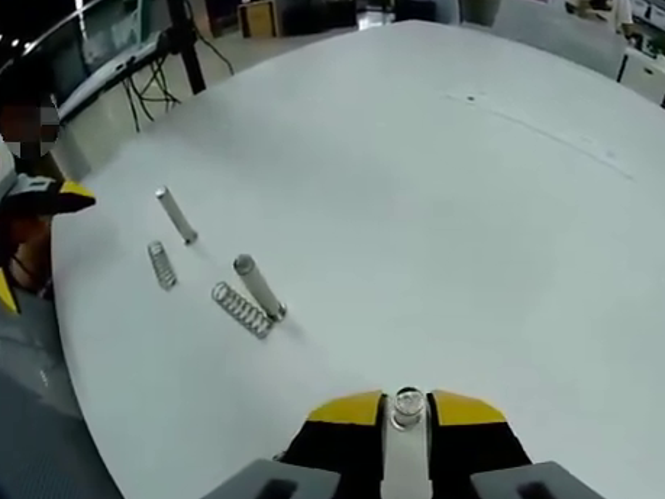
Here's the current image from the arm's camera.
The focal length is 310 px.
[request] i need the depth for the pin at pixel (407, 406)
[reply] I'd say 11.2 centimeters.
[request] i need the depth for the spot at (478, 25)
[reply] I'd say 157.4 centimeters.
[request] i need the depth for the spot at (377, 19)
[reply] I'd say 388.4 centimeters.
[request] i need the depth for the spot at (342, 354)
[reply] I'd say 17.8 centimeters.
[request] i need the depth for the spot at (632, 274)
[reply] I'd say 16.7 centimeters.
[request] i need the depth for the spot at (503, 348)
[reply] I'd say 16.0 centimeters.
